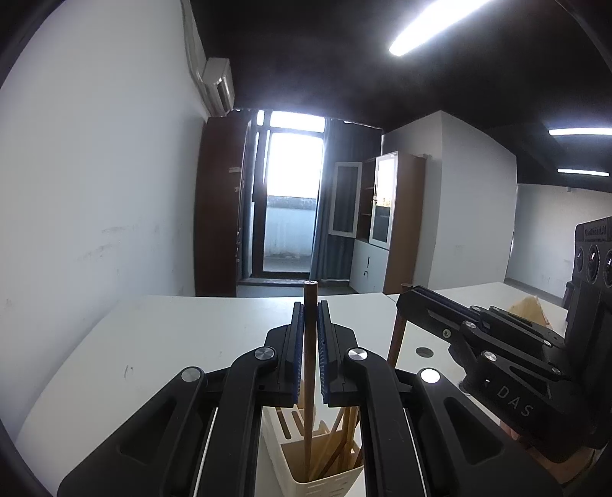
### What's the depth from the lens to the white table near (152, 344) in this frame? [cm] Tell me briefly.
It's roughly 49 centimeters from the lens.

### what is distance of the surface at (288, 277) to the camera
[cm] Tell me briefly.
The camera is 333 centimeters from the surface at (288, 277).

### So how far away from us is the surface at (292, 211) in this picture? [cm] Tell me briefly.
323 centimeters, roughly.

